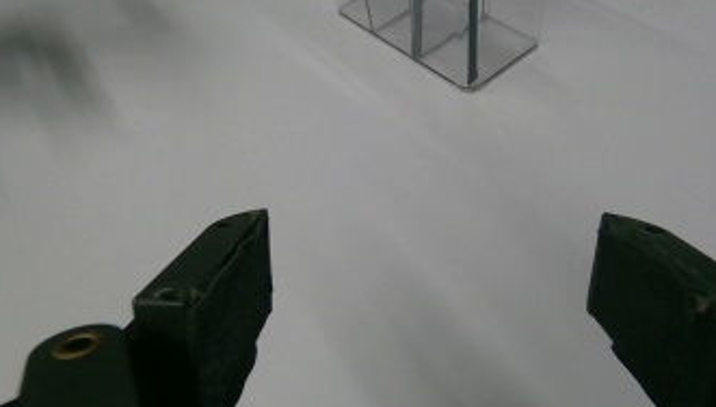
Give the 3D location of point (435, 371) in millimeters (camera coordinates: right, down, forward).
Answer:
(29, 62, 171)

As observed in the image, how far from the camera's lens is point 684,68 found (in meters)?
0.234

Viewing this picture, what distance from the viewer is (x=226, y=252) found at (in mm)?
81

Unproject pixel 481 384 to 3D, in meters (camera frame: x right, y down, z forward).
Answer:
(0.044, 0.065, 0.165)

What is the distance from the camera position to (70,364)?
0.062m

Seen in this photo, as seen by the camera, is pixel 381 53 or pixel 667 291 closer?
pixel 667 291

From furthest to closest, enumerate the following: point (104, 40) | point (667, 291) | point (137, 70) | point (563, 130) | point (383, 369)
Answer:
point (104, 40) > point (137, 70) > point (563, 130) > point (383, 369) > point (667, 291)

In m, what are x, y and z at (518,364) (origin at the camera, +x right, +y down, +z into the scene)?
(0.058, 0.058, 0.166)

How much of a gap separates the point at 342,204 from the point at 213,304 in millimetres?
153

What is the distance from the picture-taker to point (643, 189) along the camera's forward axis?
0.197 meters

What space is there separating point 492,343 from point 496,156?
9.1cm

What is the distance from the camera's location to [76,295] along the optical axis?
224mm

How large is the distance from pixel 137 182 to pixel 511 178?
19.6 centimetres

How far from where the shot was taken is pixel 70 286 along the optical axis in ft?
0.749

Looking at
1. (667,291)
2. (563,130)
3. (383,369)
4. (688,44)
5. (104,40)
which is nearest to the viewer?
(667,291)

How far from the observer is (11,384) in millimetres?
204

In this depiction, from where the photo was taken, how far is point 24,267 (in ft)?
0.789

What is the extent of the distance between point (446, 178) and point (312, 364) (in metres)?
0.102

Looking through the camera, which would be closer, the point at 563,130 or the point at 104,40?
the point at 563,130

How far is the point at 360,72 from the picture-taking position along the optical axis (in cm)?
27.8

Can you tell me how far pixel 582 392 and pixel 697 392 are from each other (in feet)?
0.332

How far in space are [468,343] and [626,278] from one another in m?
0.100
